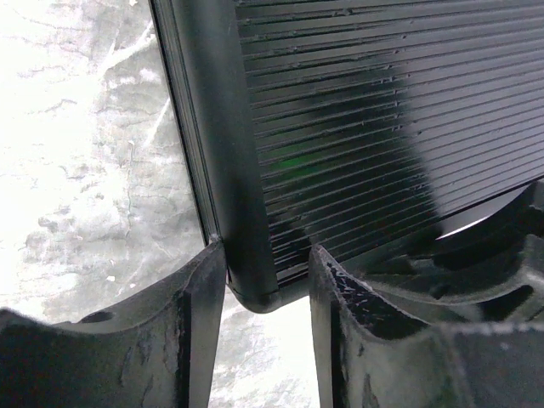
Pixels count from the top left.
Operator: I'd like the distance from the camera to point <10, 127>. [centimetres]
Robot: 14.7 cm
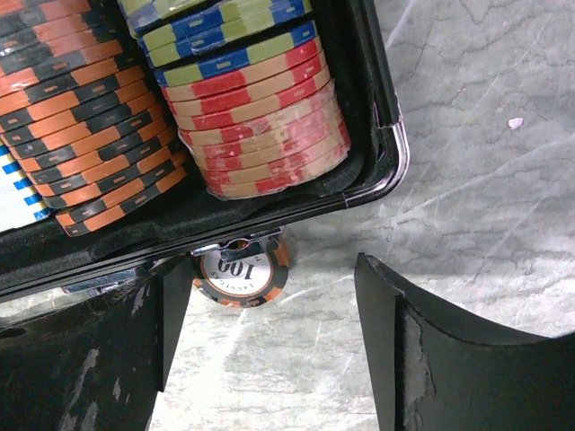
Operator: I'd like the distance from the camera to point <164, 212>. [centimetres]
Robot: 10.5 cm
